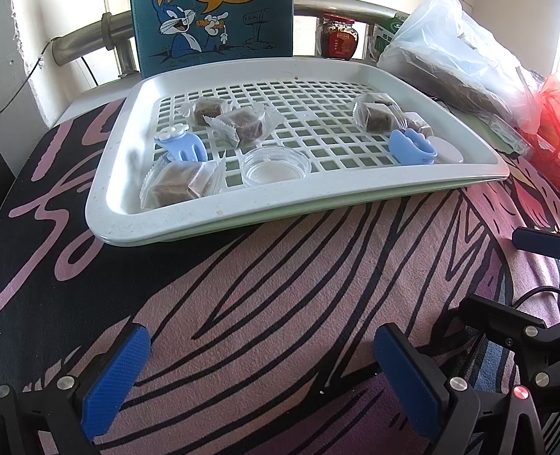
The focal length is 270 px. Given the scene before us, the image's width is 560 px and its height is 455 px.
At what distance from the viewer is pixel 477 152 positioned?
195 millimetres

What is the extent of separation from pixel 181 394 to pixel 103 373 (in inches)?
1.54

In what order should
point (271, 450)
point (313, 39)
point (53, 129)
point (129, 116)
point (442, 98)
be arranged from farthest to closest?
point (313, 39) → point (442, 98) → point (53, 129) → point (129, 116) → point (271, 450)

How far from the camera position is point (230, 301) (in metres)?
0.12

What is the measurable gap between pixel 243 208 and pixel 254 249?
38 millimetres

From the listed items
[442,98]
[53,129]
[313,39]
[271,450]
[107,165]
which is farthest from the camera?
[313,39]

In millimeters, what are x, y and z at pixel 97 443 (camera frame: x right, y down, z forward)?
(-77, 92, 65)

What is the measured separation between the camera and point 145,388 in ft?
0.29

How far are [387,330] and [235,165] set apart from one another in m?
0.13

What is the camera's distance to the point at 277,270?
0.13 metres

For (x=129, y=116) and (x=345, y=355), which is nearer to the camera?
(x=345, y=355)

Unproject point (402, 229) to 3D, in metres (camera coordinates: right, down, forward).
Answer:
(0.077, 0.000, 0.155)

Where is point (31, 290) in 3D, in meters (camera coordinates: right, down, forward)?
(-0.153, 0.035, 0.108)

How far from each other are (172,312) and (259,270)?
4.7cm

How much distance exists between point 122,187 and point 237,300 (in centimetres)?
9.0

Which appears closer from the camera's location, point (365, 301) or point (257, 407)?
point (257, 407)

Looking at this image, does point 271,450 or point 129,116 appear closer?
point 271,450

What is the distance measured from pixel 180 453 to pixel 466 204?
0.24m

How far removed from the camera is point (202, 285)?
123 millimetres

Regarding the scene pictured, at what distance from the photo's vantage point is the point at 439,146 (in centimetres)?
18.8

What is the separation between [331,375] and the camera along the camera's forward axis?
0.10 metres

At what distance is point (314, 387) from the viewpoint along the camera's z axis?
0.10 meters

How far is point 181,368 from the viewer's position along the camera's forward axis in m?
0.10
